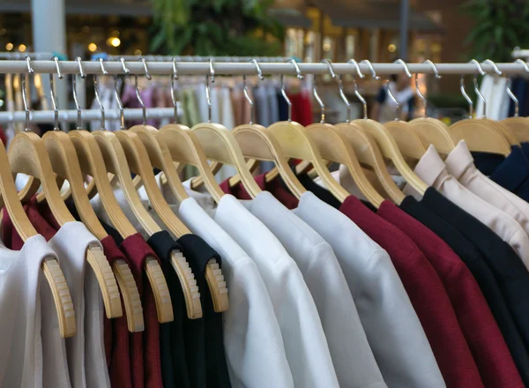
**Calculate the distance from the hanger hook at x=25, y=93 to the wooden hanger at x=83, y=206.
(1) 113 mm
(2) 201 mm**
2

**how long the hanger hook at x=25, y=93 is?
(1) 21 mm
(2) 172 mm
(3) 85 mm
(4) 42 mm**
3

